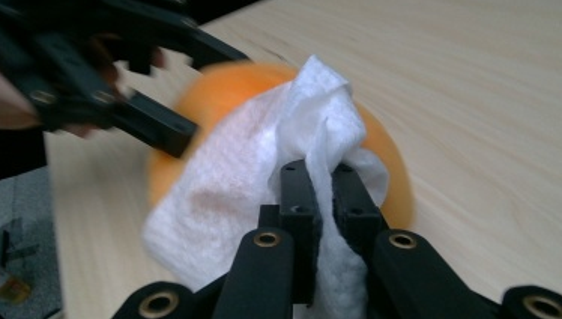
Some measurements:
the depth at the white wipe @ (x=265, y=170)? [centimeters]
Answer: 10.7
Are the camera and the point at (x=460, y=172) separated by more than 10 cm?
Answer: yes
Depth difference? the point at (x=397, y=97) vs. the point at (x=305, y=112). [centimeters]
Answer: 18.0
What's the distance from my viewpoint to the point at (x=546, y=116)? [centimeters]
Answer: 23.5
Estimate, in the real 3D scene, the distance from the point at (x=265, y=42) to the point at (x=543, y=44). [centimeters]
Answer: 29.1
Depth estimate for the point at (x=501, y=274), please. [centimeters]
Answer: 16.3
